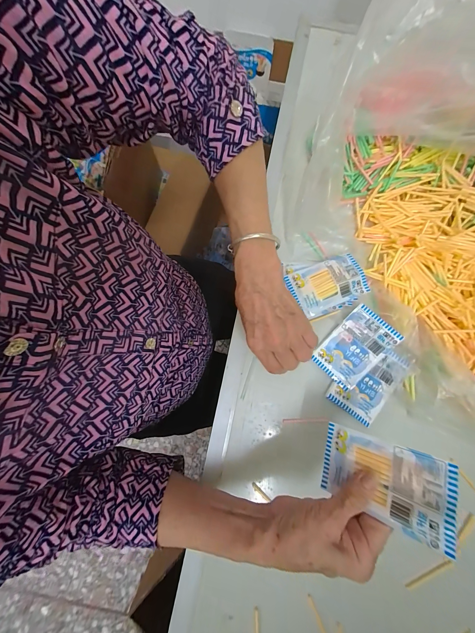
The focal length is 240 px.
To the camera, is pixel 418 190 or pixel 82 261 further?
pixel 418 190

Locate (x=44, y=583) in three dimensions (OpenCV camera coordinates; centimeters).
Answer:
(-66.9, 92.7, 83.0)

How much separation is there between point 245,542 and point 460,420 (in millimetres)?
282

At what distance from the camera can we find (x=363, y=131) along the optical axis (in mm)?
355

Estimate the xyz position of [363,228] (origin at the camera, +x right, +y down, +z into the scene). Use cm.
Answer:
(19.2, -13.4, 36.4)

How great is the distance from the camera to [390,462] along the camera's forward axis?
0.215m

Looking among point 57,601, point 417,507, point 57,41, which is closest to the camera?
point 57,41

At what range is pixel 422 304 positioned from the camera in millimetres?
335

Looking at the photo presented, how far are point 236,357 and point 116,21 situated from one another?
1.044 feet

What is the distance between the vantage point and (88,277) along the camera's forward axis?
0.196m

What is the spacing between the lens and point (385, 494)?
209 mm

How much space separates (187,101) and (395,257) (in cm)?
32.1

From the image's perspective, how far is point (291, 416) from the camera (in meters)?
0.324

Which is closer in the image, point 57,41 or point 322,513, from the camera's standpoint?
point 57,41

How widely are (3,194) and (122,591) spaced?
1.250m

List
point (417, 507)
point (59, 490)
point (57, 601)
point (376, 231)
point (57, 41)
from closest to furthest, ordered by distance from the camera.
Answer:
point (57, 41)
point (417, 507)
point (59, 490)
point (376, 231)
point (57, 601)

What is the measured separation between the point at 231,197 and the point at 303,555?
33.1cm

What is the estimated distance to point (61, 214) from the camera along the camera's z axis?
6.39 inches

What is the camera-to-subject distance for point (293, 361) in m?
0.278

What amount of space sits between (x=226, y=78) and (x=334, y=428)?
35.9 centimetres

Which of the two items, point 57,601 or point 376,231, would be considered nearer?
point 376,231

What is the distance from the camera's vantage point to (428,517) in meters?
0.184

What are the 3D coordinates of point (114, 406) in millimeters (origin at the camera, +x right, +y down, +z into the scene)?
(-122, 90, 239)
